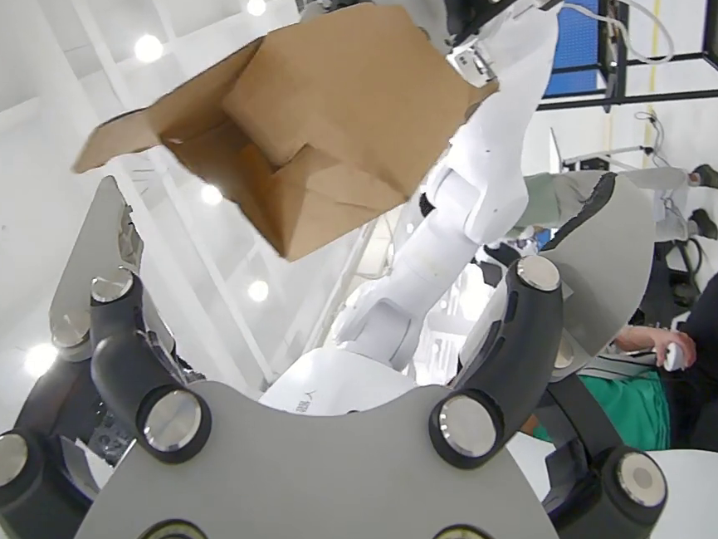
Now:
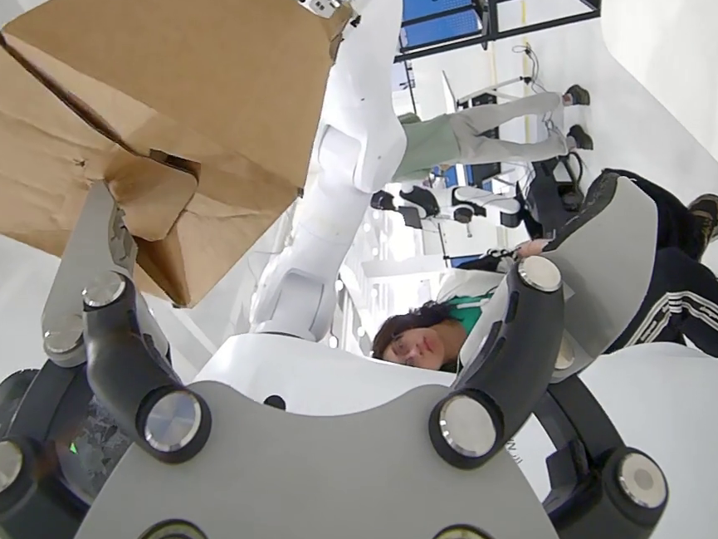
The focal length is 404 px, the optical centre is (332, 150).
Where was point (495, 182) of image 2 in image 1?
hidden
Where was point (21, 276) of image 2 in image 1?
hidden
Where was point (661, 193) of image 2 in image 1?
out of view
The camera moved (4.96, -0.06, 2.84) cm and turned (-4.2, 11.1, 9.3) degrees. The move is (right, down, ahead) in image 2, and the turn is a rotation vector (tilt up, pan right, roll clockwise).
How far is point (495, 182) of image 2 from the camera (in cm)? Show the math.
Same point in image 1: hidden, so can't triangulate
Estimated depth: about 300.3 cm
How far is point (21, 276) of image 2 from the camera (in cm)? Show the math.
Same point in image 1: hidden, so can't triangulate
Estimated depth: about 314.3 cm
